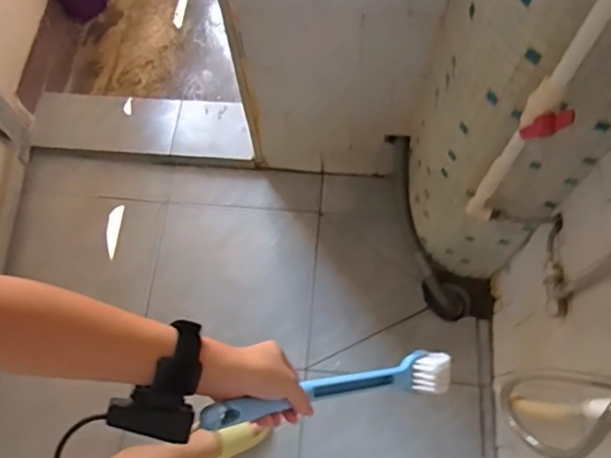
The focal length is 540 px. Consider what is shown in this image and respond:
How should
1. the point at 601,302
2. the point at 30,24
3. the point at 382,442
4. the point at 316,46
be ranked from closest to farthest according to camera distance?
1. the point at 601,302
2. the point at 316,46
3. the point at 382,442
4. the point at 30,24

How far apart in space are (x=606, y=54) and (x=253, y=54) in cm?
65.2

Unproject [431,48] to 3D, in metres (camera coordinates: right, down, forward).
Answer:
(0.224, -0.321, 0.959)

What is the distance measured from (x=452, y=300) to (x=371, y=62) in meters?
0.675

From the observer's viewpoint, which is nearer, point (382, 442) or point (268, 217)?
point (382, 442)

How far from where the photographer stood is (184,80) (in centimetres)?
167.6

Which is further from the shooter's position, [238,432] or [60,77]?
[60,77]

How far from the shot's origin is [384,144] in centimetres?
131.1

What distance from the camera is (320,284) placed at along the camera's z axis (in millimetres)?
1370

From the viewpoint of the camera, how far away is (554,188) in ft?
2.974

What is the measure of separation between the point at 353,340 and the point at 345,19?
73.0 cm

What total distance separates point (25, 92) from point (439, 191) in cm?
113.5

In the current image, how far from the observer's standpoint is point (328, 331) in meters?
1.316

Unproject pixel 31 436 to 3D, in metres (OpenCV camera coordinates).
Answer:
(-0.709, 0.536, 1.397)

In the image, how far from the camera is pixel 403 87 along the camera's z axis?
1086 mm

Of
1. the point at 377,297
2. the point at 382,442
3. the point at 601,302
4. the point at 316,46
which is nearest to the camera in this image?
the point at 601,302

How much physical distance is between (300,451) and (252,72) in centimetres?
82.5

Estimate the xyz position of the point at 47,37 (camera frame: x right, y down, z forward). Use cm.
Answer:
(-74.6, -55.5, 156.3)

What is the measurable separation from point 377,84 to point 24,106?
0.958 meters

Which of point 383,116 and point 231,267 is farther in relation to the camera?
point 231,267

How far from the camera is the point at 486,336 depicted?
1287 millimetres

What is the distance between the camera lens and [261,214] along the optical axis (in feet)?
4.682

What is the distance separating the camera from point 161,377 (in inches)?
16.59
